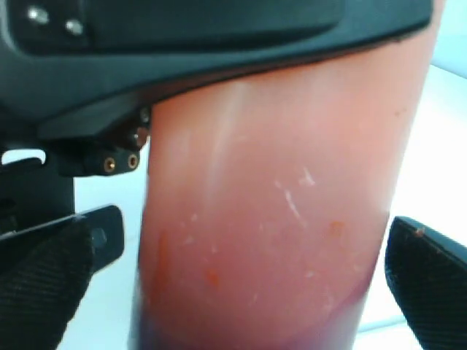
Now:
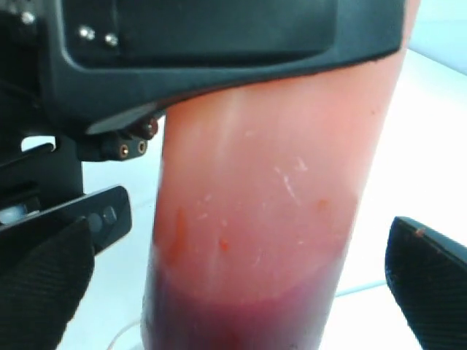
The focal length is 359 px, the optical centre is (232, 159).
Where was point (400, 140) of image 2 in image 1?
[428, 159]
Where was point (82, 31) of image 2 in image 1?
[32, 13]
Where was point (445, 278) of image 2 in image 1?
on the gripper
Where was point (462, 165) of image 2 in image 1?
out of view
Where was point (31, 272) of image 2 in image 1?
on the gripper
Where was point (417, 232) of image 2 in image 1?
on the gripper
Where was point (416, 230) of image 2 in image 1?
on the gripper
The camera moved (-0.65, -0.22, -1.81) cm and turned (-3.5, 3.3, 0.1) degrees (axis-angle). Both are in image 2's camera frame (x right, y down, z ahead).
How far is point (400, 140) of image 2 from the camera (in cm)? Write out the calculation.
Same point in image 1: (428, 159)
Lens distortion: small
Without the rotation = (428, 159) rotated by (3.5, -3.3, -0.1) degrees = (402, 137)
Parallax in y = 137 - 140 = -3 px, too small to triangulate
Estimated depth ≈ 39.5 cm
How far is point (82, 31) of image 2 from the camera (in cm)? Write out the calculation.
Same point in image 1: (32, 13)
Lens distortion: small
Without the rotation = (32, 13) rotated by (3.5, -3.3, -0.1) degrees = (-2, -19)
Parallax in x = -2 - 82 = -84 px
Pixels from centre = -2 - 232 = -234 px
Depth = (focal length × move right - pixels from centre × move ahead) / parallax = (359 × (-0.65) - (-234) × (-1.81)) / (-84) = (-233.35 - 423.54) / (-84) = -656.89 / (-84) = 7.8 cm
